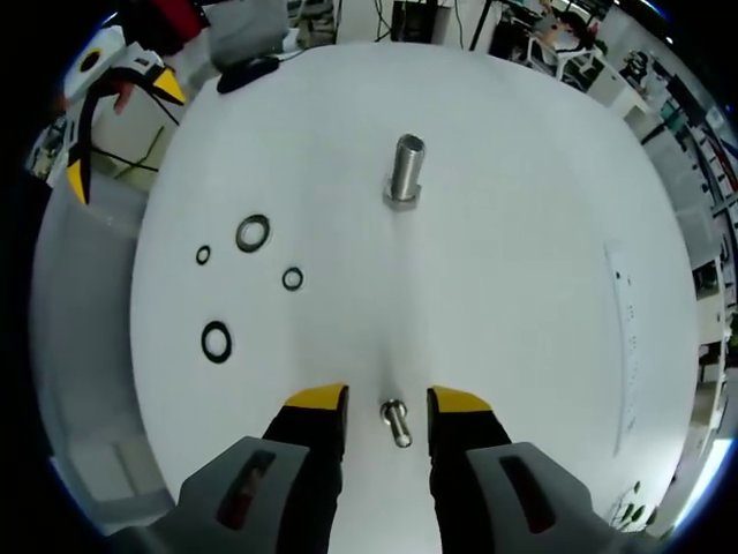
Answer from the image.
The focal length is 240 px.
The small bolt at 396,421 is how far from the camera?

15.1 centimetres

The spot at pixel 456,110 is how far from the camera?

23.5 centimetres

The spot at pixel 276,90 is how far from the camera?

23.8 centimetres

